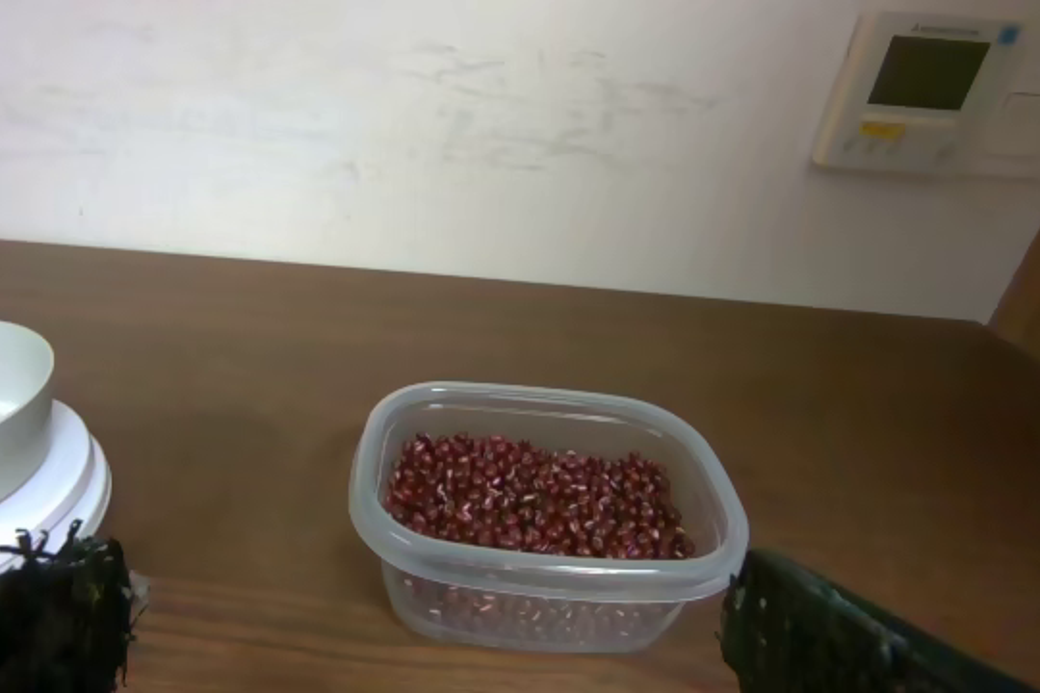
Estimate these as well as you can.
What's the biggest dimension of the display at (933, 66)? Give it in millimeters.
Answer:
81mm
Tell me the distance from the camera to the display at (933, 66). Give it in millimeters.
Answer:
523mm
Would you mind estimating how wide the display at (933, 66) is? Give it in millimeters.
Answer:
55mm
